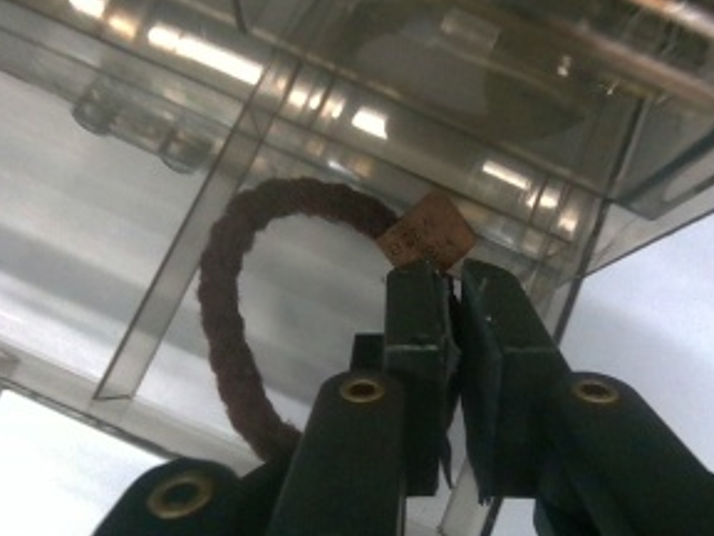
1. Find the true width of the small brown tag at pixel column 432, row 234.
0.5 in
2. What's the depth of the small brown tag at pixel column 432, row 234 in this frame?
3.8 in
